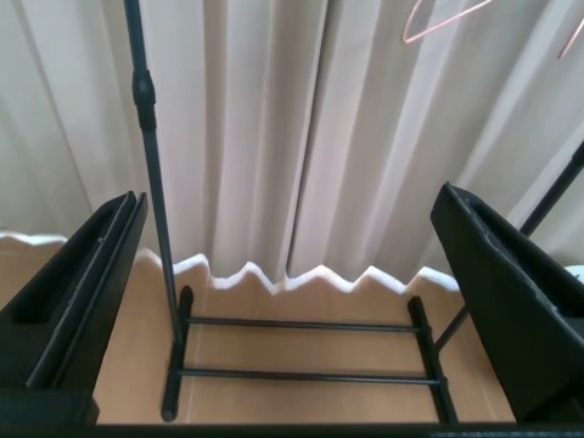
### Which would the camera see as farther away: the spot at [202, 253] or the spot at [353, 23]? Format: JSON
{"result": "spot at [202, 253]"}

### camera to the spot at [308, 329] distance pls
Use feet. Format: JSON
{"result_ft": 4.2}

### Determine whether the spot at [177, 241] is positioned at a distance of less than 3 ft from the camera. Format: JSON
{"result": false}

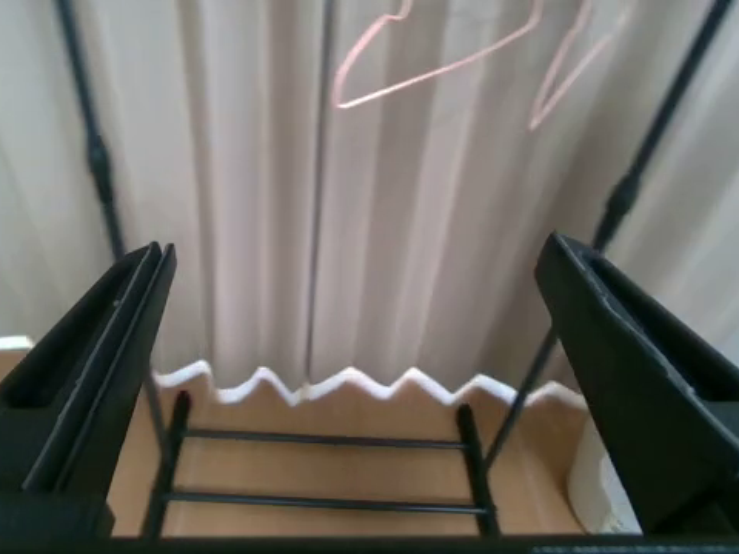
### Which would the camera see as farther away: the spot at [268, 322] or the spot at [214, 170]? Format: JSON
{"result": "spot at [268, 322]"}

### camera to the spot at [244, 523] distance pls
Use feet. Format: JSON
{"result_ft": 3.7}

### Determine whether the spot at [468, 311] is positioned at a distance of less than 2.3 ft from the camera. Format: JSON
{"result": false}

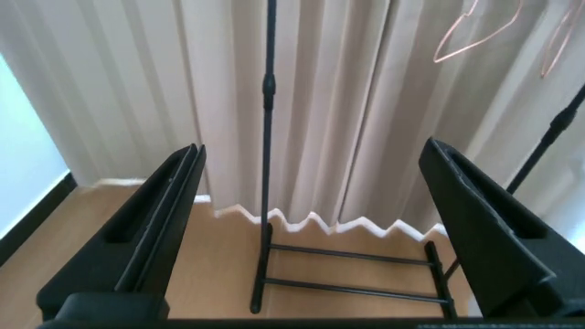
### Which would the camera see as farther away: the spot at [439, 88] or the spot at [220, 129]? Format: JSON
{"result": "spot at [220, 129]"}

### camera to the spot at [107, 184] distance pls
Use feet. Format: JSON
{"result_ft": 5.3}

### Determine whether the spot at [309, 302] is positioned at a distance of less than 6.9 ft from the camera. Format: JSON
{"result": true}

